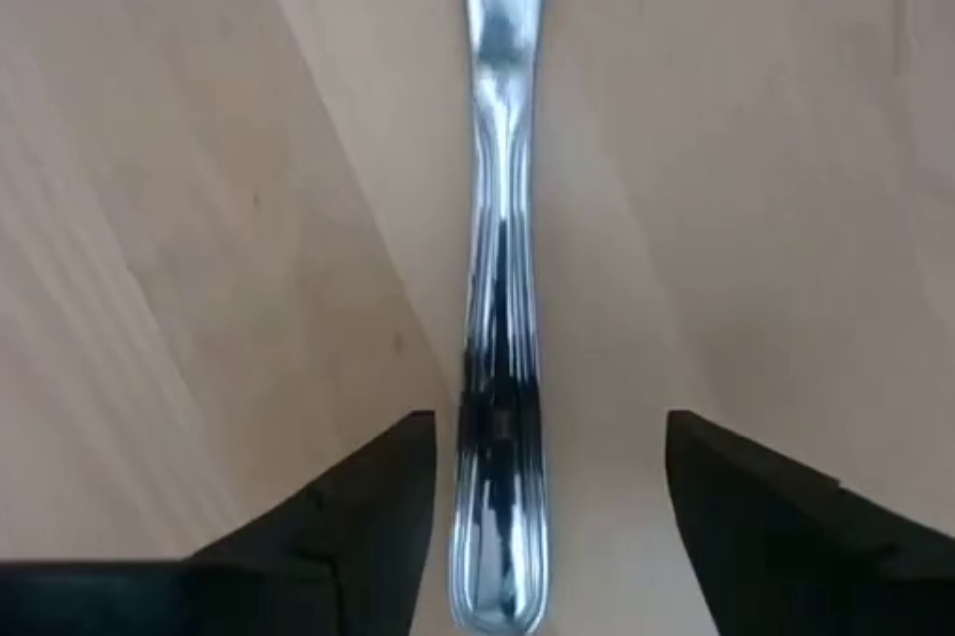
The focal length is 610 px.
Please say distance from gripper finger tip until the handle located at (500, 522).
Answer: 1.0 inches
